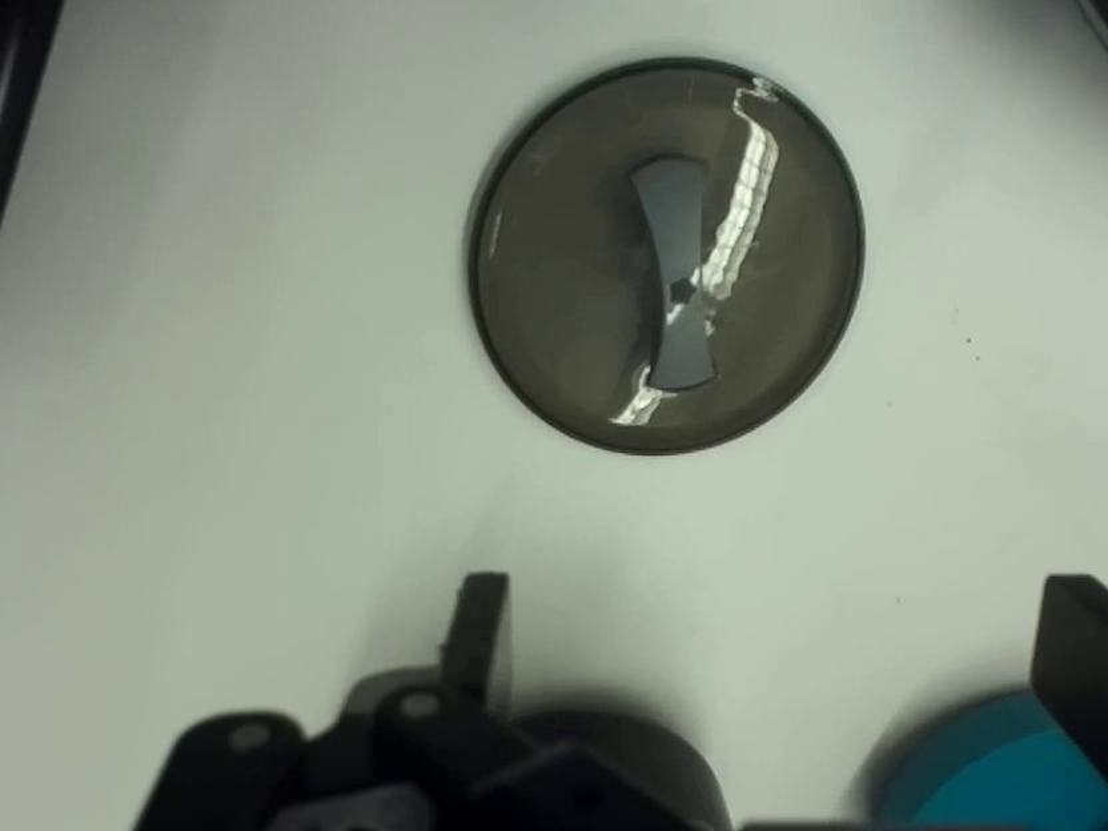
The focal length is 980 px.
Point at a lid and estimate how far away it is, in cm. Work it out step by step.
Location: (666, 255)
Edge pixels: (667, 61), (667, 452)
Size in the image = 452 − 61 = 391 px
Actual size ≈ 11.1 cm
Distance = focal length × actual size / size in the image = 980 × 11.1 / 391 = 27.8 cm
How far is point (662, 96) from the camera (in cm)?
25.5
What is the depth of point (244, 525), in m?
0.298
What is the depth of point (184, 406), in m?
0.278
